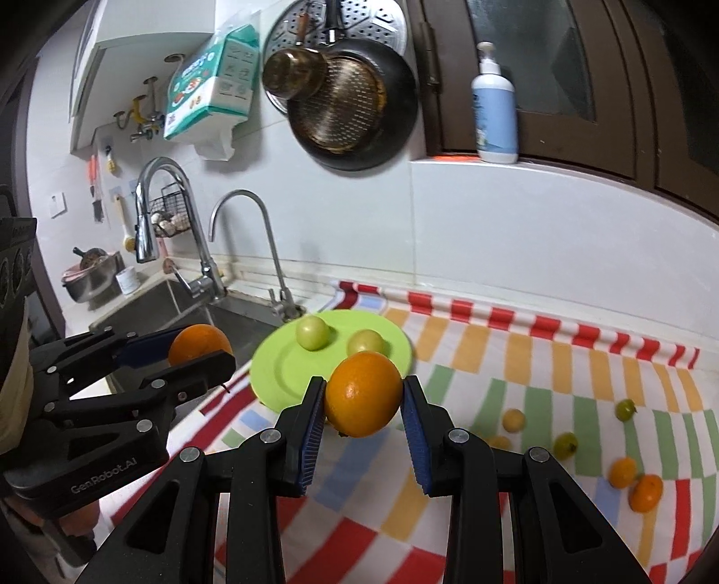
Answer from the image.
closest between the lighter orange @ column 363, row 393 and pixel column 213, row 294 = the lighter orange @ column 363, row 393
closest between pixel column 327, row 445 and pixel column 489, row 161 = pixel column 327, row 445
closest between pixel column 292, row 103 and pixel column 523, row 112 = pixel column 523, row 112
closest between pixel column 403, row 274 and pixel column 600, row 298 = pixel column 600, row 298
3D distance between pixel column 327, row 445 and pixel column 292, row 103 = 48.9 cm
